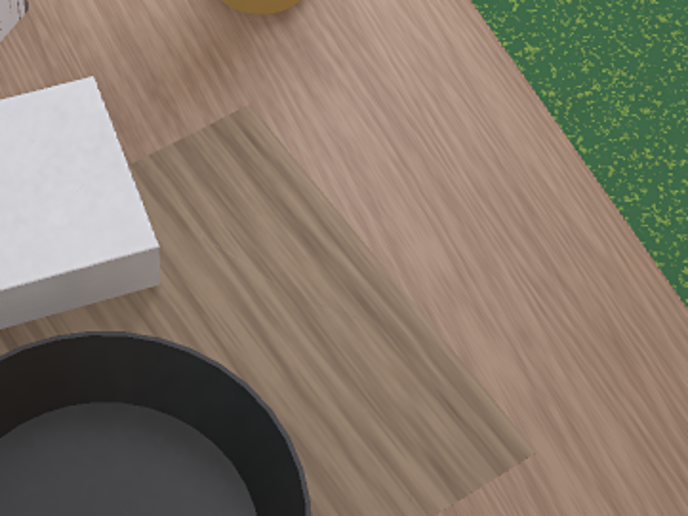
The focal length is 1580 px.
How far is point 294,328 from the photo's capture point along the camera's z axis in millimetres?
1005

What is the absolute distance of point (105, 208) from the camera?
986 millimetres

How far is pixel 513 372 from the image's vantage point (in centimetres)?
100.2

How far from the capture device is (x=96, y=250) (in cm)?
96.9

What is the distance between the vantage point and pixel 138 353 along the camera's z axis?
944mm

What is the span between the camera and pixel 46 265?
959 millimetres

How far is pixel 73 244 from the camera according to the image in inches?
38.16

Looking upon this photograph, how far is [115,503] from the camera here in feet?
3.033
